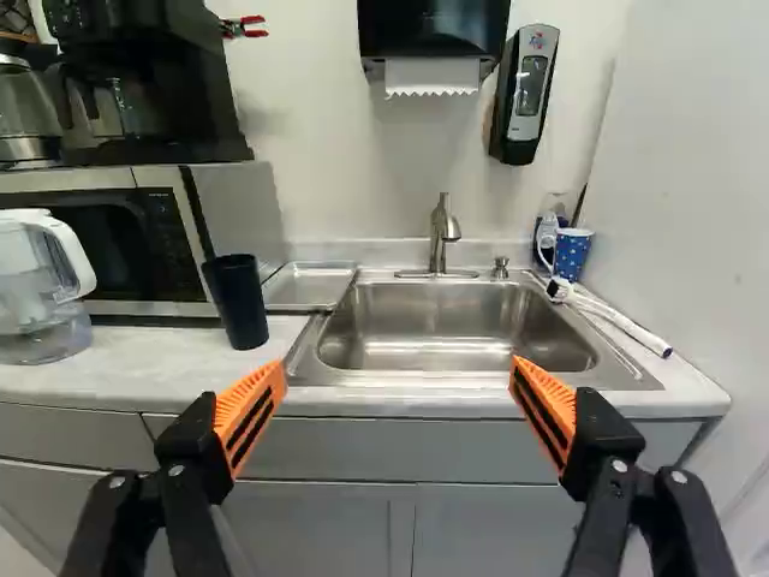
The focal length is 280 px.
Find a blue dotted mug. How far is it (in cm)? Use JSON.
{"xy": [572, 253], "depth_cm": 72.6}
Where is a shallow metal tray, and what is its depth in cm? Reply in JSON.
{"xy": [309, 272], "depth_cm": 86.3}
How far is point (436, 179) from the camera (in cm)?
82.2
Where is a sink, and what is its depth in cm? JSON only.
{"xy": [449, 331], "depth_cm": 82.8}
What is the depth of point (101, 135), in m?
0.501
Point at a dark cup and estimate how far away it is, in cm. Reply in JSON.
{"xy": [238, 302], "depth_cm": 47.5}
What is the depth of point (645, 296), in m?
0.562
